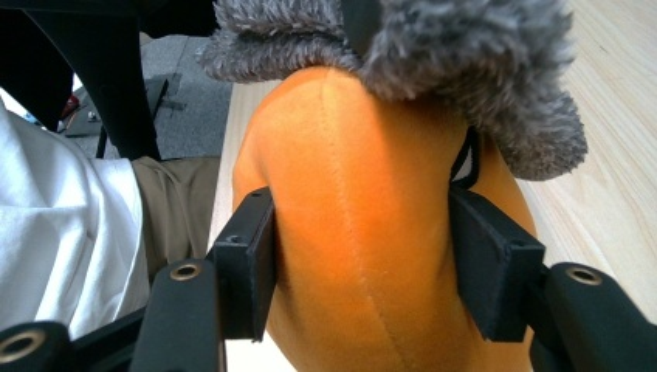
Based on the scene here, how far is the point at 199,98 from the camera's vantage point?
4.335 feet

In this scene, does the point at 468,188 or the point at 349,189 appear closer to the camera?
the point at 349,189

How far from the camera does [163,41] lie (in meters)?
1.573

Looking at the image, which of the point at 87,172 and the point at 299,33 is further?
the point at 87,172

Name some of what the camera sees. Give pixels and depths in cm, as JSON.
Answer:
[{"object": "grey fuzzy cloth", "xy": [433, 53], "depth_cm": 6.6}, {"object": "orange plush ball", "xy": [360, 233], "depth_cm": 7.1}]

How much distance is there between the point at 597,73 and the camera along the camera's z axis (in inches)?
11.53

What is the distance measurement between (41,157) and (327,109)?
1.046 ft

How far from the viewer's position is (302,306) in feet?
0.267

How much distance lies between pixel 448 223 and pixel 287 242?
4.1 centimetres

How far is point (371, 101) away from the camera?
0.231 feet

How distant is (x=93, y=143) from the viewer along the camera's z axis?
116.6 centimetres

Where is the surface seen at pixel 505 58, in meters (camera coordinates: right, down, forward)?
(0.036, -0.026, 0.068)

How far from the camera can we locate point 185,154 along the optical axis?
114.8 cm

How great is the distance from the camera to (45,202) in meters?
0.252

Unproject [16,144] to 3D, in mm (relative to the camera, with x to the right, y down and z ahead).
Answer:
(-246, -32, 264)

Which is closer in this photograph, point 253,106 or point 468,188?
point 468,188

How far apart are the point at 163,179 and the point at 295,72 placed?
298mm

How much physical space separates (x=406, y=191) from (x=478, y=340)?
0.154 ft
